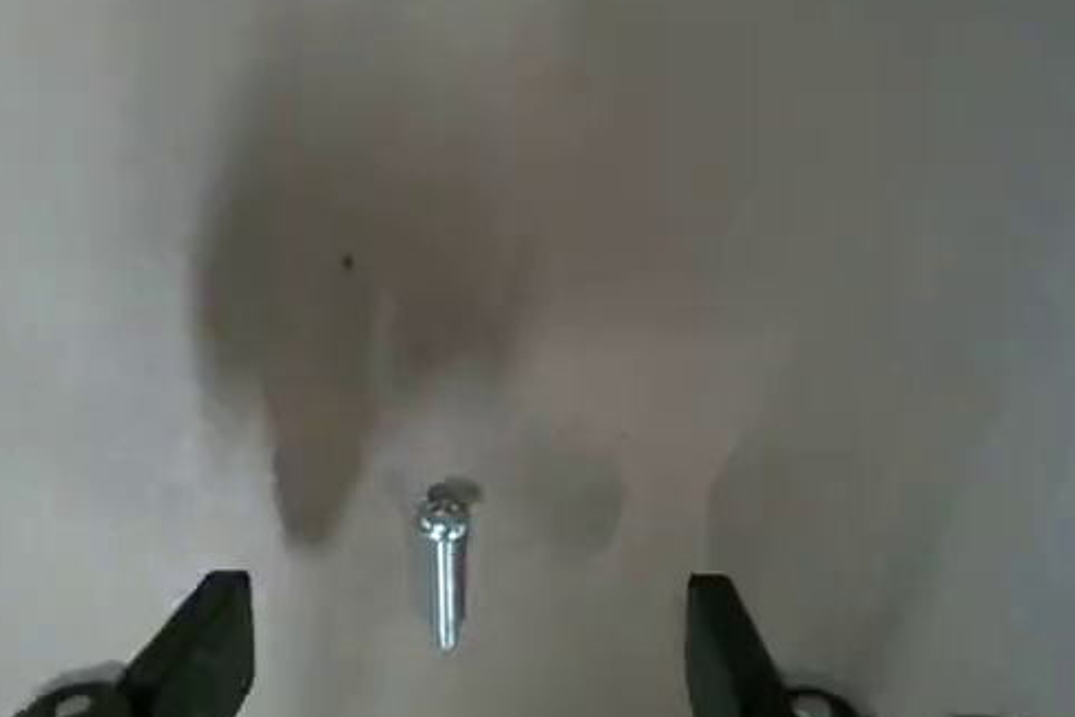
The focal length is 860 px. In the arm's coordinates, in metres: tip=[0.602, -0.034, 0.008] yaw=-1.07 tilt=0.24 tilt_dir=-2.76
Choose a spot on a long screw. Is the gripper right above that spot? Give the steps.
Long screw: at (445, 560)
Going straight down, the gripper lands at: (478, 564)
Error right in the picture ≈ -0.006 m
Error up in the picture ≈ 0.004 m
Picture right, in the arm's axes = (cos(yaw), sin(yaw)) = (cos(-1.07), sin(-1.07)) = (0.480, -0.877)
Picture up, in the arm's axes = (-sin(yaw), cos(yaw)) = (0.877, 0.480)
Move = error right × picture right + error up × picture up = -0.006 × (0.480, -0.877) + 0.004 × (0.877, 0.480) = (0.001, 0.007) m
New position = tip + move = (0.602, -0.034) + (0.001, 0.007) = (0.603, -0.027) m
Distance to move = √(0.001² + 0.007²) = 0.007 m
Lined up (within 0.02 m)? 0.007 < 0.02, so yes
